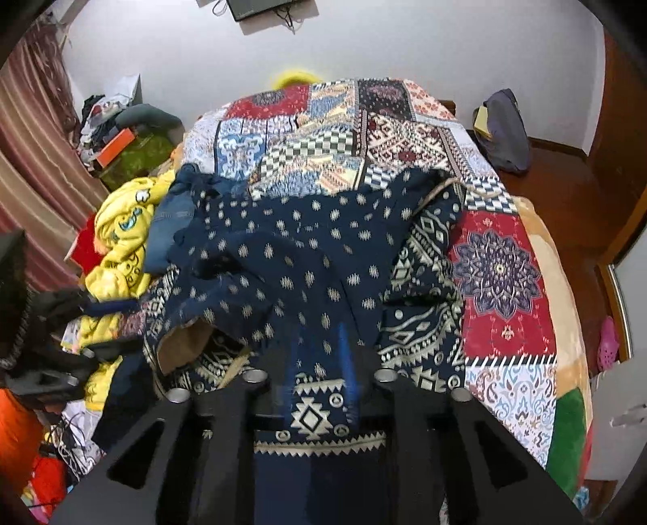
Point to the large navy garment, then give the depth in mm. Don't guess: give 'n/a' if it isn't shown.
column 307, row 259, 240 millimeters

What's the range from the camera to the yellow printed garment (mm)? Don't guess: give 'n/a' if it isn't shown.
448 millimeters

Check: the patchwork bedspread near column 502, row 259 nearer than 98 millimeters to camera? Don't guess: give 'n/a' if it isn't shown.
No

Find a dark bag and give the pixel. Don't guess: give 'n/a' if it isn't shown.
column 506, row 129

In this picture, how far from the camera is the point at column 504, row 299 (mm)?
205 millimeters

